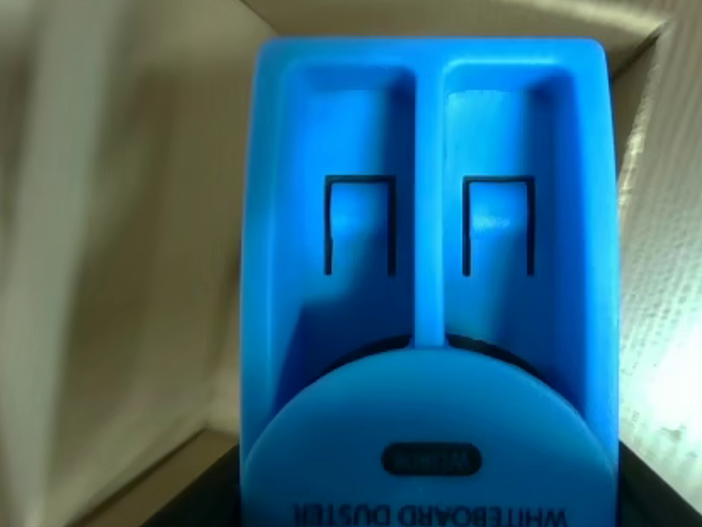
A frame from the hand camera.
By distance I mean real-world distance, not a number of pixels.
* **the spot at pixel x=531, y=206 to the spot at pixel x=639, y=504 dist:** 4.4 cm
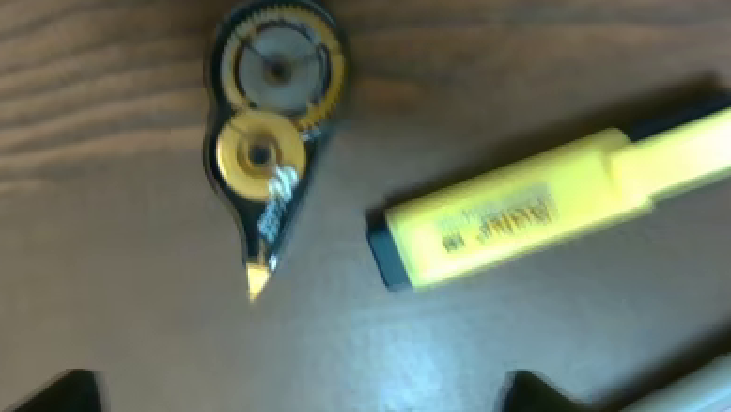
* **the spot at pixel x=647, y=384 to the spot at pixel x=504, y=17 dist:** 12.8 cm
